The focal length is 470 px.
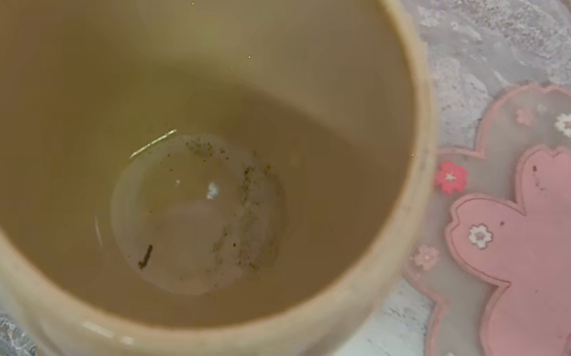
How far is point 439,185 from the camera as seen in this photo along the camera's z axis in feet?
0.753

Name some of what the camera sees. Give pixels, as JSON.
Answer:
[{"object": "beige mug", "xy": [178, 118]}]

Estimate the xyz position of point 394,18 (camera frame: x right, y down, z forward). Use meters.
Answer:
(0.017, -0.025, 0.081)

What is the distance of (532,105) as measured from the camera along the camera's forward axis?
24.7 cm

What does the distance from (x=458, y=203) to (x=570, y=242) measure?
5.0 centimetres

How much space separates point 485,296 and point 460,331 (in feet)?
0.061

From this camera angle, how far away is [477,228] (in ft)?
0.748

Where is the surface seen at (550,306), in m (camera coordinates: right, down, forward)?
(0.110, 0.051, 0.227)

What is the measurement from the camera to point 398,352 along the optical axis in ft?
0.691

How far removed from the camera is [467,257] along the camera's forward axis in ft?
0.736

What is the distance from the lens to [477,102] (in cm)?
24.4

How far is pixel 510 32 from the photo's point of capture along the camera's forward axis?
0.256m

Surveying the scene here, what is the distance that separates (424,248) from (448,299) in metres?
0.022

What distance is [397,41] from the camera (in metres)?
0.082

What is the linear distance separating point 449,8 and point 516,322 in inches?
5.55
